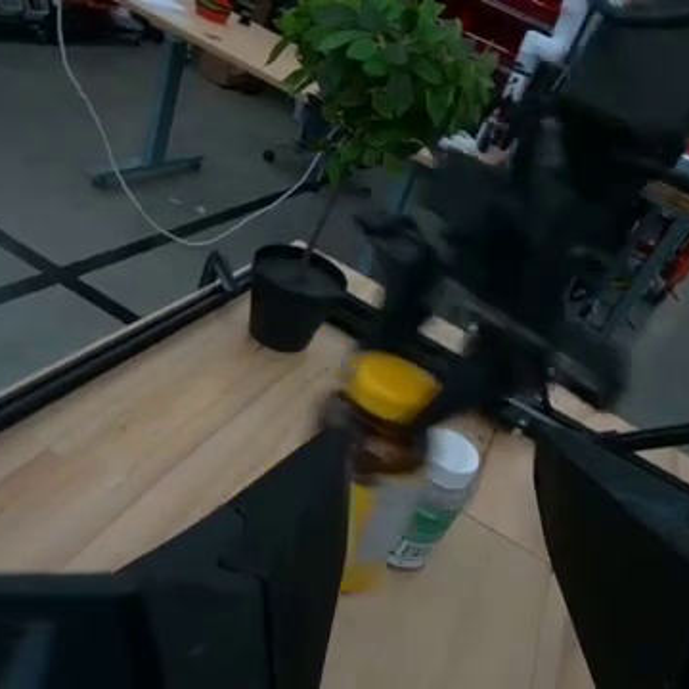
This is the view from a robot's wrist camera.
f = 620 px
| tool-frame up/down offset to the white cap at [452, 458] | Down by 7 inches. |
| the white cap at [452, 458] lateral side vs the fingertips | Right. |
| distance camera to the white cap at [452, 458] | 19 inches. |
